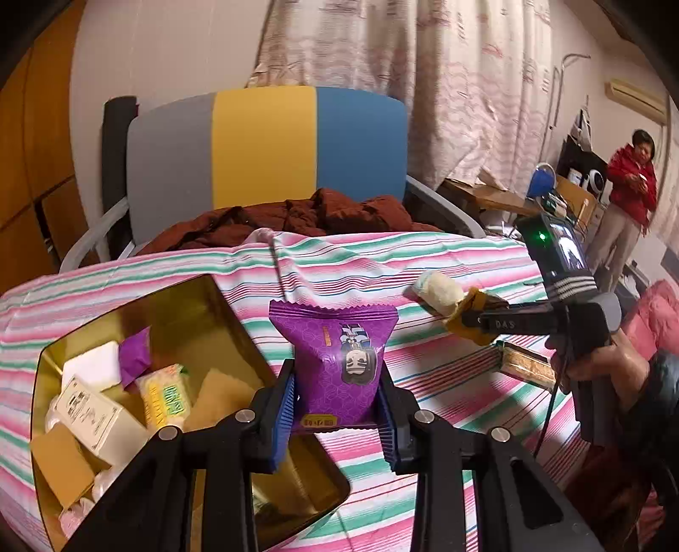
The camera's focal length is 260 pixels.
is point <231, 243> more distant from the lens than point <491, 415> Yes
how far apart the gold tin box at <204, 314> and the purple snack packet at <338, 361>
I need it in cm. 26.5 cm
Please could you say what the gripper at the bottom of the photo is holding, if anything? A shiny purple packet.
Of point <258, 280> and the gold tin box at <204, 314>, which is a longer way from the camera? Point <258, 280>
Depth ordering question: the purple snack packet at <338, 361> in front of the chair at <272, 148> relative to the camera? Yes
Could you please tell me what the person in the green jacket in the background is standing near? The jacket is red, not green.
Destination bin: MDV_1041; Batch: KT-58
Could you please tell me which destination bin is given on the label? The destination bin is MDV_1041.
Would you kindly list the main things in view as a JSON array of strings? ["purple packet", "gold container with assorted items", "striped cloth", "chair with grey, yellow and blue backrest", "brown fabric", "patterned curtain", "black handheld gripper device", "person in red jacket", "air conditioner"]
